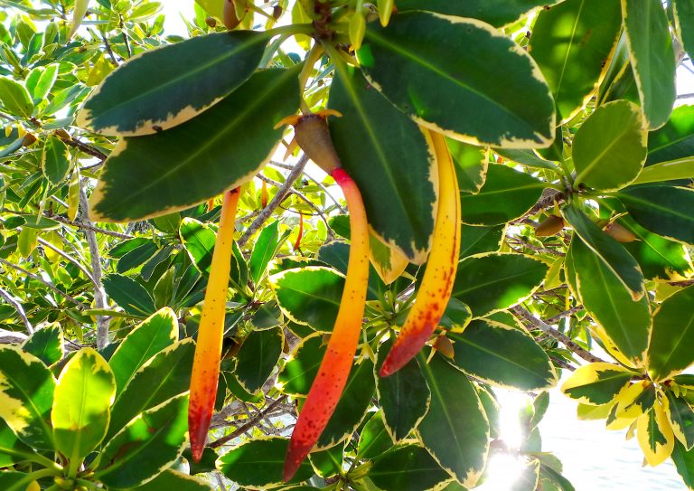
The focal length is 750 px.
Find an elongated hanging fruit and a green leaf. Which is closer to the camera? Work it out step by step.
Elongated hanging fruit: pixel (349, 299), depth ≈ 30.6 cm
Green leaf: pixel (197, 152), depth ≈ 35.4 cm
Compare the depths: 30.6 < 35.4
Closer: elongated hanging fruit
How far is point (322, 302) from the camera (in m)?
0.51
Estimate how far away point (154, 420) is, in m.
0.42
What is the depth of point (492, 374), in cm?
50.1
